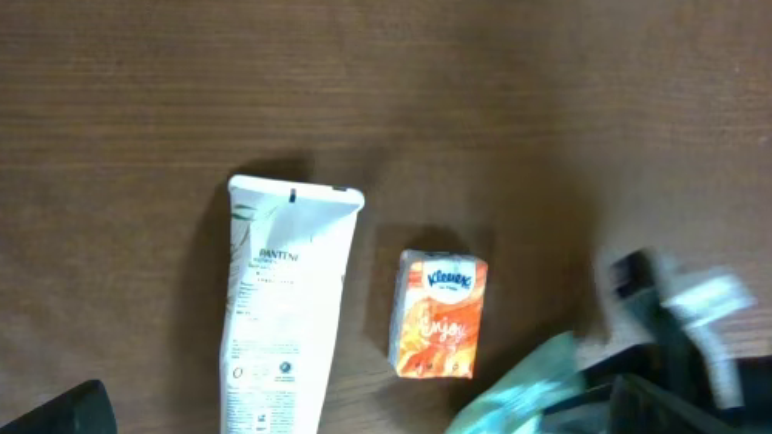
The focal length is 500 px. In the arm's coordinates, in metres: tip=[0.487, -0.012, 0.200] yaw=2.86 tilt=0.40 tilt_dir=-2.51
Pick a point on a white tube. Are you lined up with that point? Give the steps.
White tube: pixel (292, 217)
Where the gripper would land: (277, 245)
Offset right in the image ≈ 0.008 m
Offset up in the image ≈ 0.014 m
Image right, in the arm's axes = (cos(yaw), sin(yaw)) = (cos(2.86), sin(2.86)) = (-0.961, 0.278)
Image up, in the arm's axes = (-sin(yaw), cos(yaw)) = (-0.278, -0.961)
Move = offset right · image right + offset up · image up = 0.008 · (-0.961, 0.278) + 0.014 · (-0.278, -0.961) = (-0.012, -0.011) m
New position = tip + move = (0.487, -0.012) + (-0.012, -0.011) = (0.475, -0.023) m
Length of the move = √((-0.012)² + (-0.011)²) = 0.016 m
Lined up (within 0.02 m)? 0.016 < 0.02, so yes
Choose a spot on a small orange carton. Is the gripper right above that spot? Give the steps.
Small orange carton: pixel (440, 278)
Where the gripper would land: (277, 245)
Offset right in the image ≈ 0.096 m
Offset up in the image ≈ -0.024 m
Image right, in the arm's axes = (cos(yaw), sin(yaw)) = (cos(2.86), sin(2.86)) = (-0.961, 0.278)
Image up, in the arm's axes = (-sin(yaw), cos(yaw)) = (-0.278, -0.961)
Move = offset right · image right + offset up · image up = 0.096 · (-0.961, 0.278) + (-0.024) · (-0.278, -0.961) = (-0.086, 0.050) m
New position = tip + move = (0.487, -0.012) + (-0.086, 0.050) = (0.401, 0.038) m
Length of the move = √((-0.086)² + 0.050²) = 0.099 m
Lined up (within 0.02 m)? 0.099 ≥ 0.02, so no
